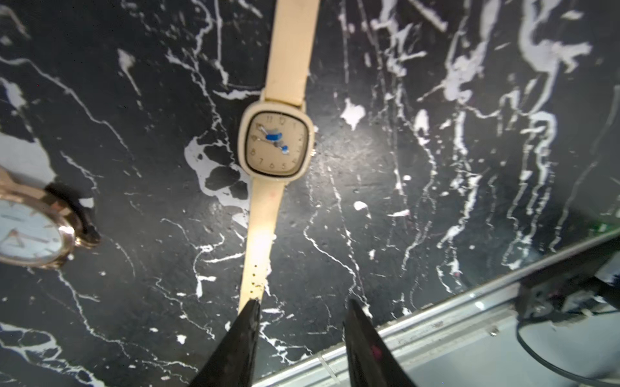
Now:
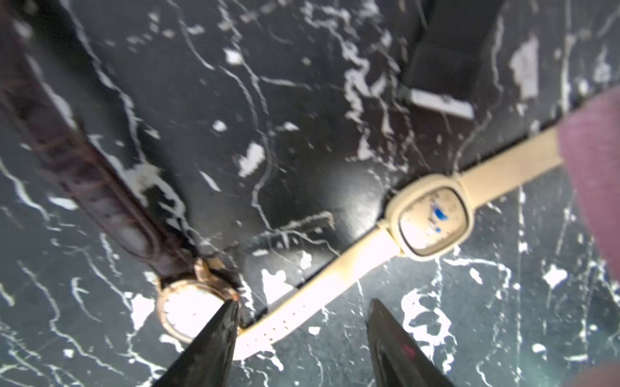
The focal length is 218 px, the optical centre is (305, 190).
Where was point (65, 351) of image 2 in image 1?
out of view
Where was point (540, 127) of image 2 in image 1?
out of view
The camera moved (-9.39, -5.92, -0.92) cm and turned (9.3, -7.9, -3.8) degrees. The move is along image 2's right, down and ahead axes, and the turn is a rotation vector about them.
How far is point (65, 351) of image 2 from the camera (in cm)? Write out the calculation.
Same point in image 1: out of view, so can't triangulate
Estimated depth ≈ 11.9 cm
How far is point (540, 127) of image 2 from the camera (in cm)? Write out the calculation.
Same point in image 1: out of view, so can't triangulate
Estimated depth ≈ 8.6 cm
